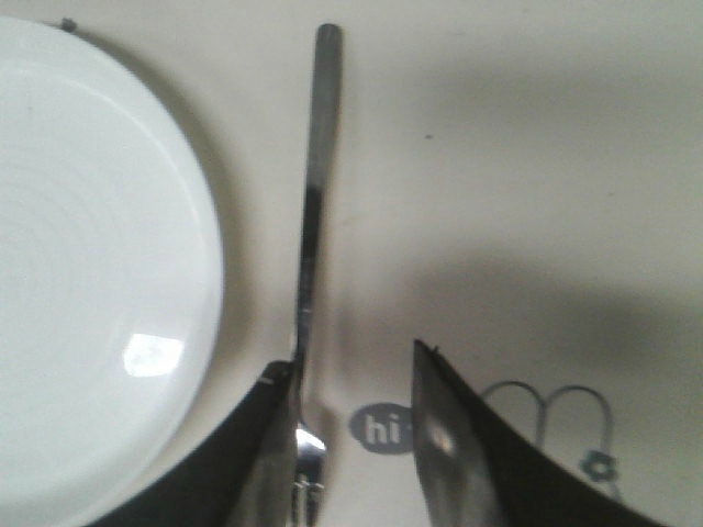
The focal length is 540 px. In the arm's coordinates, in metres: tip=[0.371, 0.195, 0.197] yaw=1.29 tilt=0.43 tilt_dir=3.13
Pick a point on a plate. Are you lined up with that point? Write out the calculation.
Plate: pixel (111, 253)
Spot straight below the gripper: (386, 353)
Offset right in the picture ≈ -0.095 m
Offset up in the picture ≈ 0.038 m
Picture right, in the arm's axes = (cos(yaw), sin(yaw)) = (cos(1.29), sin(1.29)) = (0.277, 0.961)
Picture up, in the arm's axes = (-sin(yaw), cos(yaw)) = (-0.961, 0.277)
Move = offset right * picture right + offset up * picture up = -0.095 * (0.277, 0.961) + 0.038 * (-0.961, 0.277) = (-0.063, -0.081) m
Target = tip + move = (0.371, 0.195) + (-0.063, -0.081) = (0.308, 0.114) m
Length of the move = sqrt((-0.063)^2 + (-0.081)^2) = 0.103 m
Lined up (within 0.02 m)? 0.103 >= 0.02, so no
